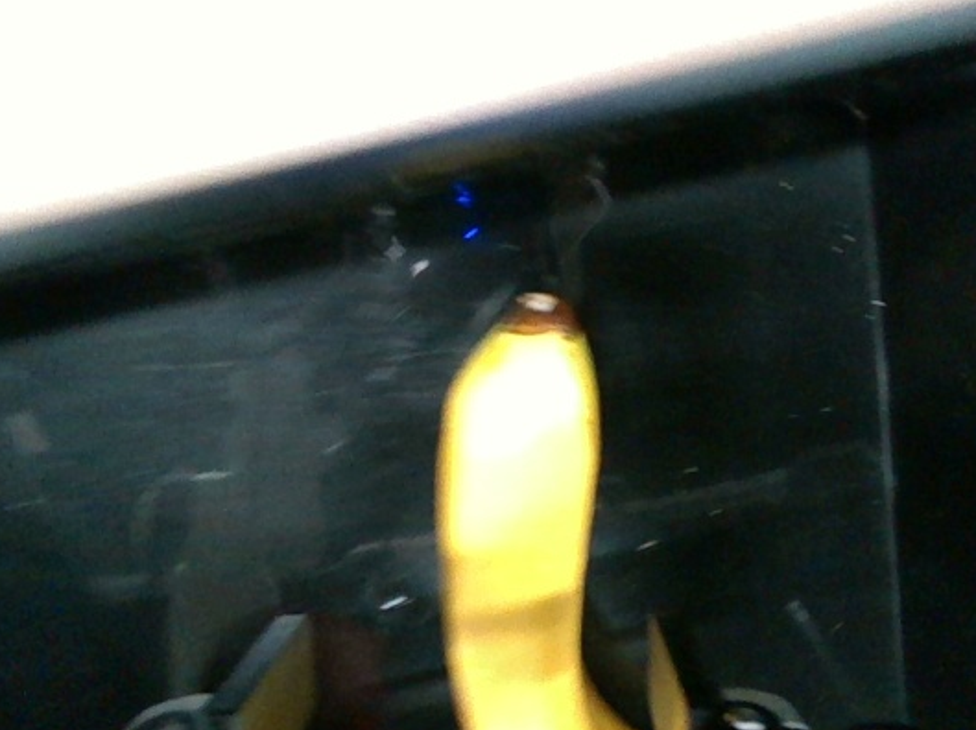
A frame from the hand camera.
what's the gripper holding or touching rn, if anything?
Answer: A banana is between the jaws, but I can't tell from this view whether they're actually touching it.
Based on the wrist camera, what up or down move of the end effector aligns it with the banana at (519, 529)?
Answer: Up by 2.5 cm
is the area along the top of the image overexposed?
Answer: Yes, it's blown out to white.
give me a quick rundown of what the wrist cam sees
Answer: A yellow banana with a brown tip extends up from the bottom edge, with gripper jaws on either side of it. Behind it is a dark, glossy surface with scratches and faint reflections. The top of the frame is a blown-out white area with a slanted edge.
